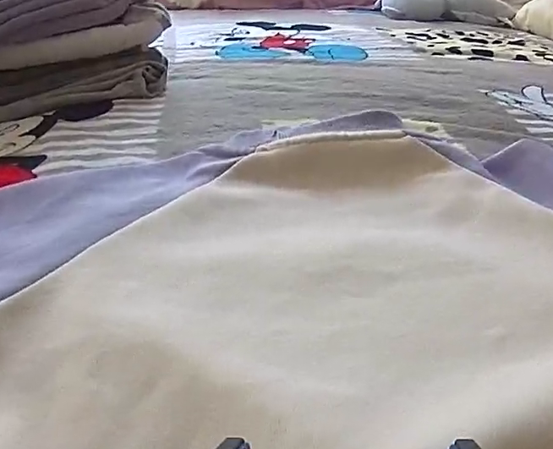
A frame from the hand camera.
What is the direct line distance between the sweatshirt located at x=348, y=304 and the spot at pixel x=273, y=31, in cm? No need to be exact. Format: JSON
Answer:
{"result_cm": 77}
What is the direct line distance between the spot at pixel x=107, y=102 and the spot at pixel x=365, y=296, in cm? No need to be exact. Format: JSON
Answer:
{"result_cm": 37}
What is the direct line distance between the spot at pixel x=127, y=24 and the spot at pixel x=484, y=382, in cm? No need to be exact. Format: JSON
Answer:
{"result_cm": 50}
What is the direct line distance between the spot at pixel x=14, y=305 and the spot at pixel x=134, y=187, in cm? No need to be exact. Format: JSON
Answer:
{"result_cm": 13}
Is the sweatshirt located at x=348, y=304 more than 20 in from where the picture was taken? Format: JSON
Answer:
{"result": false}
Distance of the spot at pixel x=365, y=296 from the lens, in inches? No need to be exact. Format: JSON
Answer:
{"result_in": 10}
